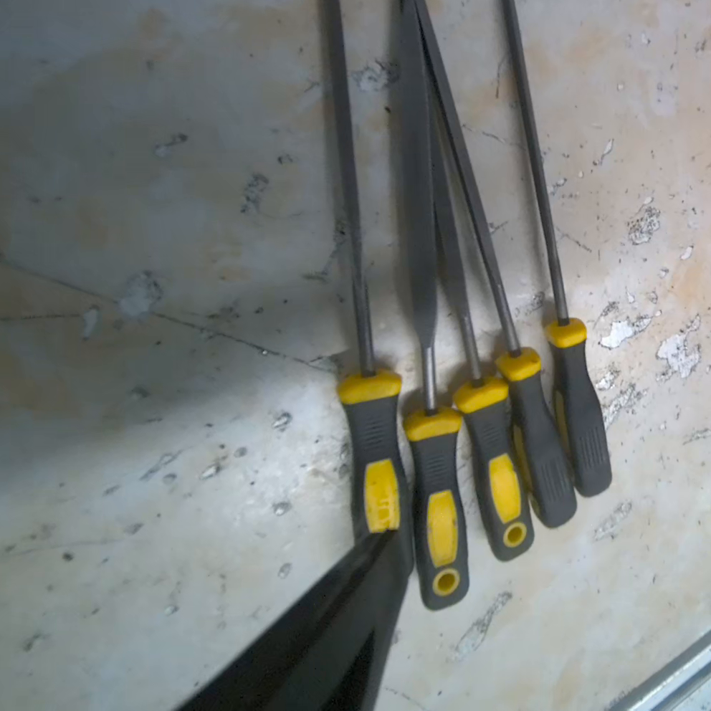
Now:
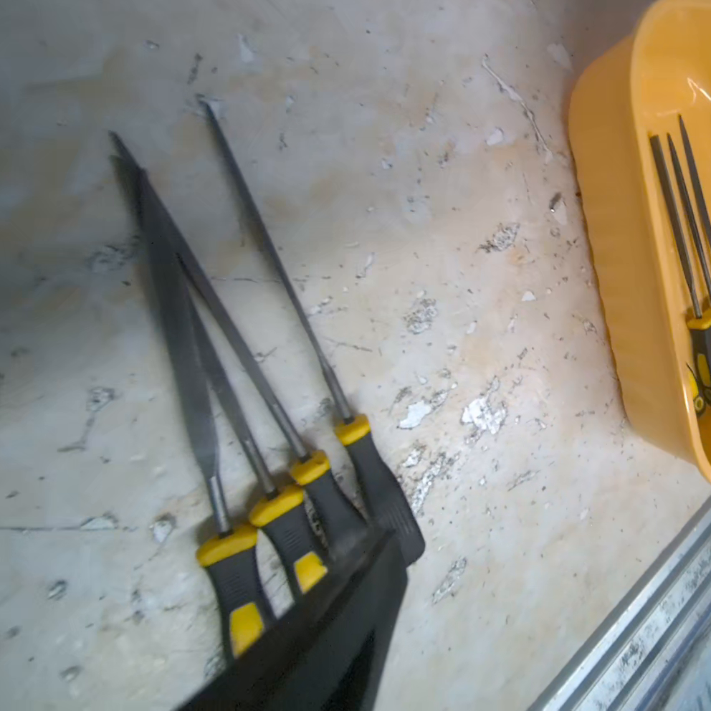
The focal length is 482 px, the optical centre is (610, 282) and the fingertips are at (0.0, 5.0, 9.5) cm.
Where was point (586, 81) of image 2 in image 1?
out of view
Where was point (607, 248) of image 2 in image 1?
out of view
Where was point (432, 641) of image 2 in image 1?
[585, 578]
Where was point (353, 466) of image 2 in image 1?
[555, 373]
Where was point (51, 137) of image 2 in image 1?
out of view
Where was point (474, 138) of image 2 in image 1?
out of view
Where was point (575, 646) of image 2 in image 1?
[707, 626]
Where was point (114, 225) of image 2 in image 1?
[385, 39]
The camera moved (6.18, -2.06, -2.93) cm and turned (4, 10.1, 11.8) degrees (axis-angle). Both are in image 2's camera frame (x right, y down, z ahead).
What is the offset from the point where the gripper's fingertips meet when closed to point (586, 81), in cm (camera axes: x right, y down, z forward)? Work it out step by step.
Same point in image 1: out of view, so can't triangulate
Estimated depth ≈ 25.4 cm
Right of the camera ≈ -1.2 cm
Down from the camera ≈ -10.0 cm
From the fingertips = (right, down, depth) − fingertips = (-1.2, -10.0, 25.4) − (0.0, 5.0, 9.5) = (-1.2, -15.0, 15.9) cm
Between the fingers? no
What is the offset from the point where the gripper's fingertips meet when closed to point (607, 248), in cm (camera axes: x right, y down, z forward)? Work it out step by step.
Same point in image 1: out of view, so can't triangulate
Estimated depth ≈ 26.3 cm
Right of the camera = (x − centre x) × depth / focal length = (607 − 610) × 26.3 / 482 = -0.2 cm
Down from the camera = (y − centre y) × depth / focal length = (248 − 282) × 26.3 / 482 = -1.9 cm
From the fingertips = (right, down, depth) − fingertips = (-0.2, -1.9, 26.3) − (0.0, 5.0, 9.5) = (-0.2, -6.9, 16.8) cm
Between the fingers? no
